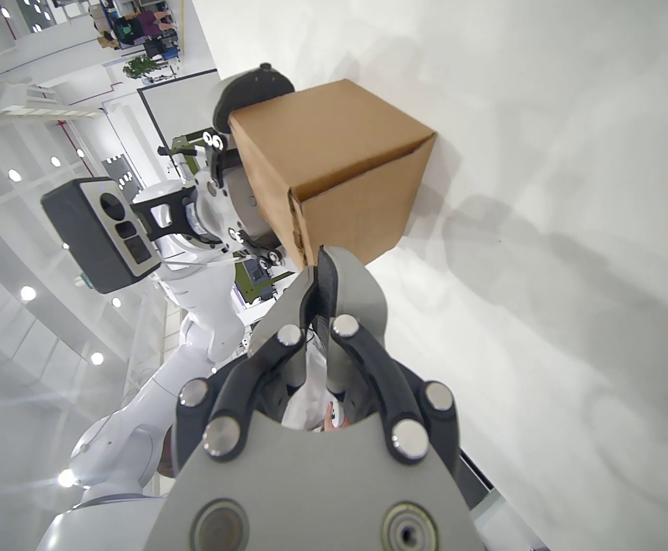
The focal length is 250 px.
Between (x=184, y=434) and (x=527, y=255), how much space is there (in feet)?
0.479

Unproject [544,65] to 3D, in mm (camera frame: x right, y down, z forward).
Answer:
(72, -65, 72)

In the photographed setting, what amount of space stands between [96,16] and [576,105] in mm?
6596

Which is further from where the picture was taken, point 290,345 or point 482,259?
point 482,259

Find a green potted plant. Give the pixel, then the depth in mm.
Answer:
[139,67], 4558 mm

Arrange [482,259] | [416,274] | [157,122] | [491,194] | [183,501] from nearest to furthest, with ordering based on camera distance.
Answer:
[183,501] → [491,194] → [482,259] → [416,274] → [157,122]

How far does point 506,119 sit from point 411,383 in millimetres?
105

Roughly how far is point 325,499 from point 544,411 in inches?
6.50

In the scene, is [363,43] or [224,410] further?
[363,43]

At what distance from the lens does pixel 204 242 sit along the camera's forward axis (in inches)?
9.79

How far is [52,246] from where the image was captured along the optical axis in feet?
14.067

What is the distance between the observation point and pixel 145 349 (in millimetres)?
5361

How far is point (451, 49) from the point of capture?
9.6 centimetres

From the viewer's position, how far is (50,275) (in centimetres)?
412.4

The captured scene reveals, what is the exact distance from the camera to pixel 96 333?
14.823 feet

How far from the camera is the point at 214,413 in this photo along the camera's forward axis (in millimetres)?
61

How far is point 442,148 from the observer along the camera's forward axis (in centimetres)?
12.4

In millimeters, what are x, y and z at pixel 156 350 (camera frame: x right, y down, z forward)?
(-3876, 2000, 5595)
